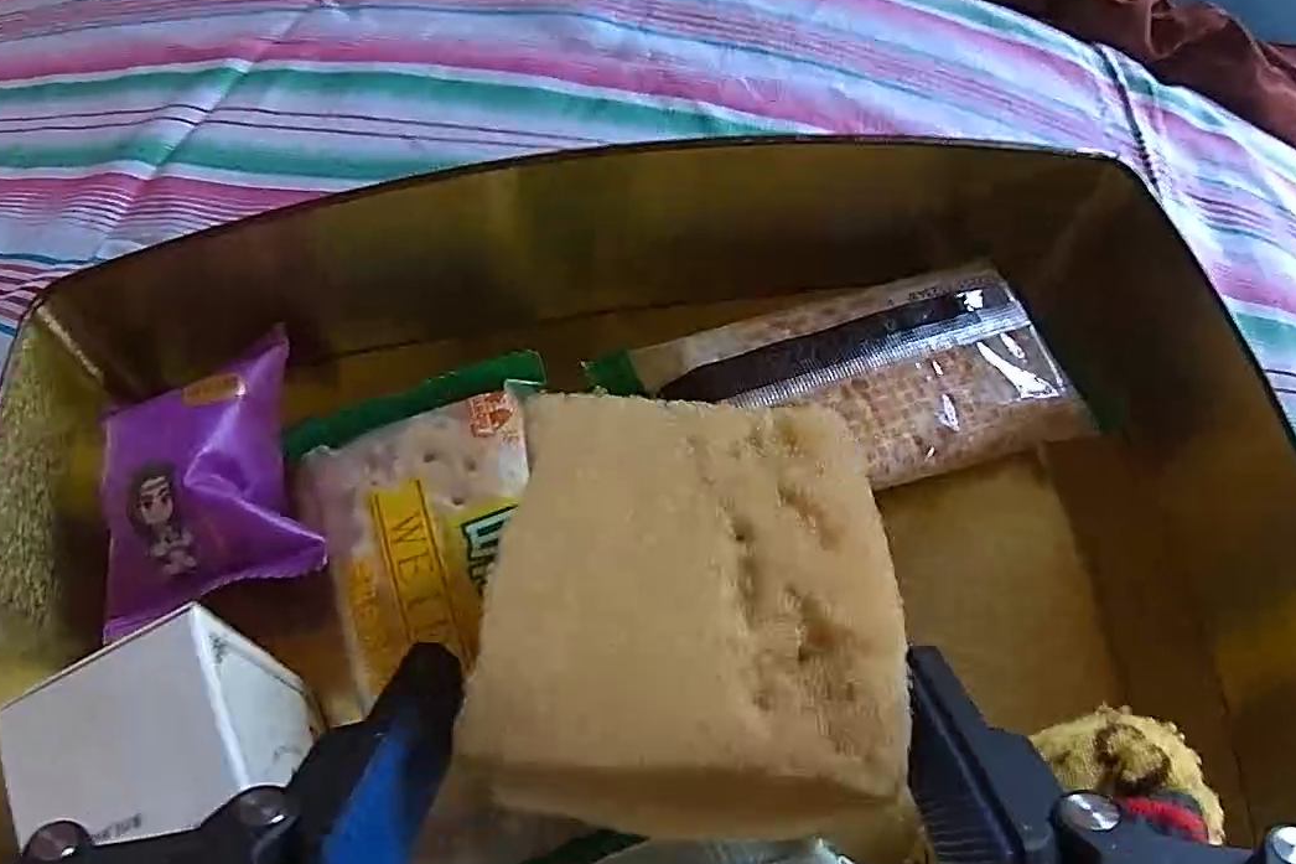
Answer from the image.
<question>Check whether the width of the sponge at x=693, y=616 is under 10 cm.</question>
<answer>Yes.</answer>
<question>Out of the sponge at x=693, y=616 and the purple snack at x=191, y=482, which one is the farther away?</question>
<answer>The purple snack.</answer>
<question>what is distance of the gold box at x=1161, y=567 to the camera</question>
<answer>16.5 cm.</answer>
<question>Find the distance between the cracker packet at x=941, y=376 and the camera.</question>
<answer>15.9 cm.</answer>
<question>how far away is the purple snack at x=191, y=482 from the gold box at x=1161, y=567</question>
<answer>22.4 cm.</answer>
